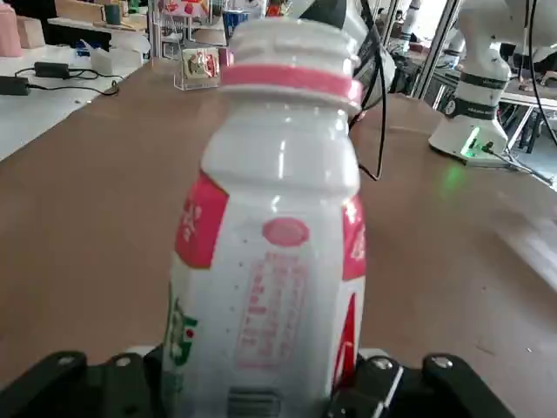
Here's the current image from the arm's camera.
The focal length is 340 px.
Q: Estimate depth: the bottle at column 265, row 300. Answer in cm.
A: 8.7 cm
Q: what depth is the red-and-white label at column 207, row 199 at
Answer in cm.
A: 8.8 cm
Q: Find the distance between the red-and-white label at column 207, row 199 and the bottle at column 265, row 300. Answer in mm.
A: 30 mm
